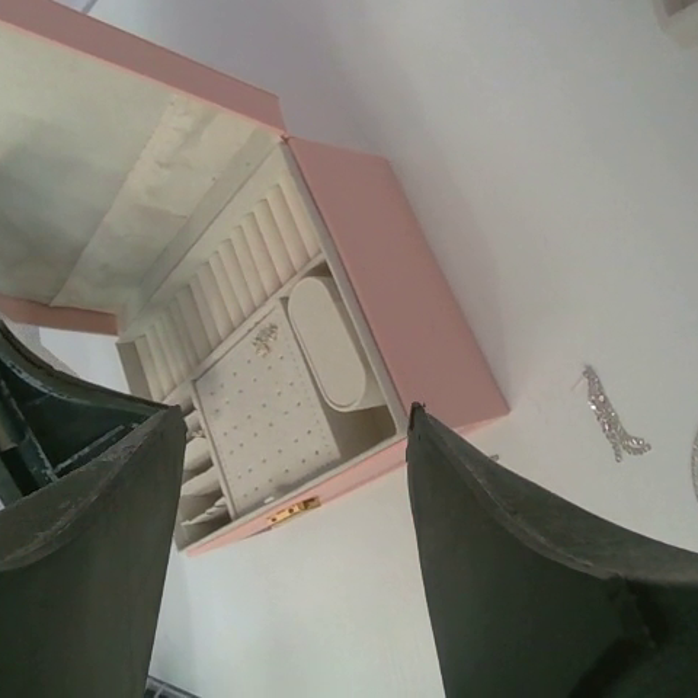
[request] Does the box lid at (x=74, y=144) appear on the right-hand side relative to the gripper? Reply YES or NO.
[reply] NO
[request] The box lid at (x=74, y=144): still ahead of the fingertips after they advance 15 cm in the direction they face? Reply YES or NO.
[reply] YES
